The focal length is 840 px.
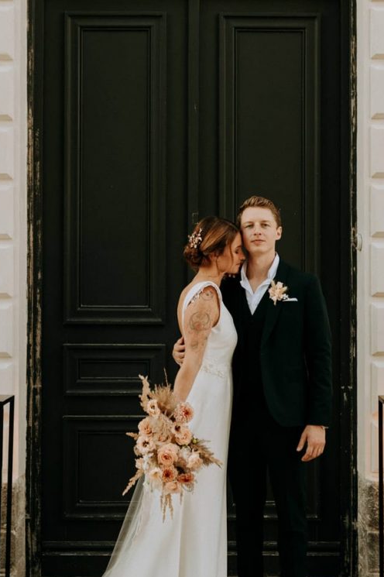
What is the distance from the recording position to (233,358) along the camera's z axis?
4140mm

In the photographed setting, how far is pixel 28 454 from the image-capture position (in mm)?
4989

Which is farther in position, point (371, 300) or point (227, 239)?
point (371, 300)

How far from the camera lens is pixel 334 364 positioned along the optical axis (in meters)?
5.02

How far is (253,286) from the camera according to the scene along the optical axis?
13.6 ft

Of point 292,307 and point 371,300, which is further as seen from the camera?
point 371,300

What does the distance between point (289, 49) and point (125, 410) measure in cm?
239

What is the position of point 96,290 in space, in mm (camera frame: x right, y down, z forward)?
(-574, 13, 5042)

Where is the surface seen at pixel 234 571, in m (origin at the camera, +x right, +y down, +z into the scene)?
(0.25, 1.66, 5.00)

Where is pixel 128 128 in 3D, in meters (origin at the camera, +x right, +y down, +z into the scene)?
(-0.39, -0.96, 5.04)

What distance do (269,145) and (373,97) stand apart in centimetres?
67

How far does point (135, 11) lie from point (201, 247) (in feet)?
6.11

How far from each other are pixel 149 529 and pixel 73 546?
125 cm

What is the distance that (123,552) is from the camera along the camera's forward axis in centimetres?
404

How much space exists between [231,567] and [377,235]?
2.12 m

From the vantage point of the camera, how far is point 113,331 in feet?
16.5

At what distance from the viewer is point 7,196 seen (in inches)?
189

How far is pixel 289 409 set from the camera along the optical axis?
157 inches

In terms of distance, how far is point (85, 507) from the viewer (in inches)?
198

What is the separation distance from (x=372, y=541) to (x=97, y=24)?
11.2 ft
